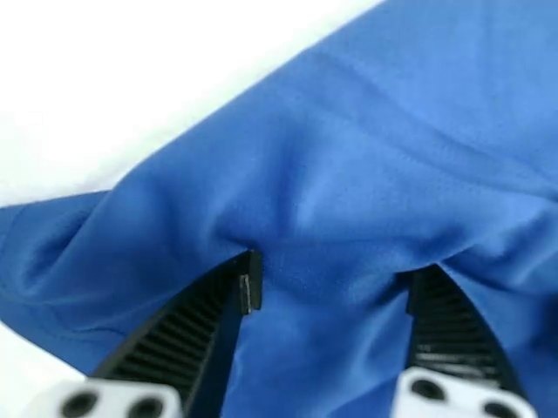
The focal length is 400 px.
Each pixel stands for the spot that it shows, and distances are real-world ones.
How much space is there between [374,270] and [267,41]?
68mm

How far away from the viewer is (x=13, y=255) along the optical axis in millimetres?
108

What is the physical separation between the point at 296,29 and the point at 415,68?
2.9cm

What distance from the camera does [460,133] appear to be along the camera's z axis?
0.094 m

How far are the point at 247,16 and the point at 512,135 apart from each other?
68 mm

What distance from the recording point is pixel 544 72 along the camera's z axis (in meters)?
0.091

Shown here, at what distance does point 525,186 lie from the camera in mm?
101

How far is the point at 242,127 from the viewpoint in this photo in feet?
0.317

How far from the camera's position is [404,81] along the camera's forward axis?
3.61 inches

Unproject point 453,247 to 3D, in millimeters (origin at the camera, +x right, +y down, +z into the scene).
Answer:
(50, 12, 108)

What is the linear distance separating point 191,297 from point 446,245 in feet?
0.227

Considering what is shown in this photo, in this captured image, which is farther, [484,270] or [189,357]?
[484,270]

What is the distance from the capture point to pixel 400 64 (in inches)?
3.55

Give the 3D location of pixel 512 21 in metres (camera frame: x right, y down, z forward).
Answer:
(0.053, -0.040, 0.087)

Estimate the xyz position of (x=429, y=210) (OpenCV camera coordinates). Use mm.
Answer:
(40, 2, 101)

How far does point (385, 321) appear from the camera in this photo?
0.401ft

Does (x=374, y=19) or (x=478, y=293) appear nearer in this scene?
(x=374, y=19)

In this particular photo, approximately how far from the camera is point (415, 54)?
89mm

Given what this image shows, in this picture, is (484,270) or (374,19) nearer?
(374,19)

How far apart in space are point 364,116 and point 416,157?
0.016 meters

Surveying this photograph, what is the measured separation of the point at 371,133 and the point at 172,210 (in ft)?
0.175
